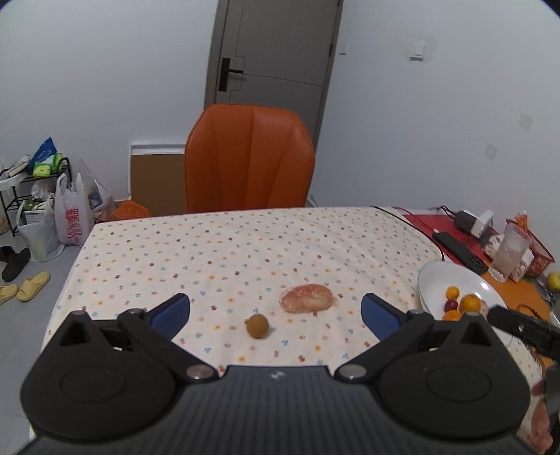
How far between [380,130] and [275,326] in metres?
1.344

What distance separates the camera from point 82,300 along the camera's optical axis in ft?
0.880

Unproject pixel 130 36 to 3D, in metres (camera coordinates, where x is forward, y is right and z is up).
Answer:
(1.095, -0.931, 1.255)

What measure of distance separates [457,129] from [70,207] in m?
2.064

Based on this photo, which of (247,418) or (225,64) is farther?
(225,64)

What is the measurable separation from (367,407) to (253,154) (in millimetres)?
993

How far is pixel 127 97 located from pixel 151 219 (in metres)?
1.438

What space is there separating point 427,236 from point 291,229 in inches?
13.25

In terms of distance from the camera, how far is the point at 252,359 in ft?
0.848

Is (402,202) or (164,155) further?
(164,155)

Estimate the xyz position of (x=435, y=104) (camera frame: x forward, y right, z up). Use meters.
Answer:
(0.918, 0.722, 0.591)

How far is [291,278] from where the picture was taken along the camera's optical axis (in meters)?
0.380

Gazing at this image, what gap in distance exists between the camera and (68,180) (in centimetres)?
125.2

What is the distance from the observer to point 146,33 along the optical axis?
3.693ft

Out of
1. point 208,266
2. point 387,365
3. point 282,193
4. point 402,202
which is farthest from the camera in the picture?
point 402,202

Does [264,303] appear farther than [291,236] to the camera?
No

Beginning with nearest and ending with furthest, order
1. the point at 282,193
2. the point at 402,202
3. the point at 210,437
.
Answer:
the point at 210,437, the point at 282,193, the point at 402,202

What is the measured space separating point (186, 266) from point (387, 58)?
58.55 inches

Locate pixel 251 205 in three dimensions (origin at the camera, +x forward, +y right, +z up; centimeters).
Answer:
(104.8, -10.2, 11.2)

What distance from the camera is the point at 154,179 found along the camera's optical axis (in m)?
1.578

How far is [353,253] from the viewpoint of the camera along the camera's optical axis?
45.3 centimetres

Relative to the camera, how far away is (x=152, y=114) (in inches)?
57.46

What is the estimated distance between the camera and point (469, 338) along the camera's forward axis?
7.5cm
